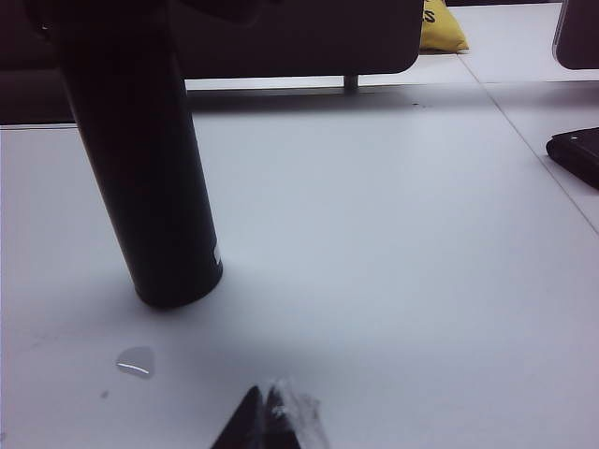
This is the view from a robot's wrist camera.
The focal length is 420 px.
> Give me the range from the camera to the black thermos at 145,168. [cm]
24.5cm
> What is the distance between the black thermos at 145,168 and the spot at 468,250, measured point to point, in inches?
9.8in
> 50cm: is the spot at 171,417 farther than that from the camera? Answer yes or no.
no
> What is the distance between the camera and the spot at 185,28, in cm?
64.9cm
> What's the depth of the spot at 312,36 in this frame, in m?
0.640m
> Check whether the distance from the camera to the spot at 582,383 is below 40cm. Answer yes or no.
yes
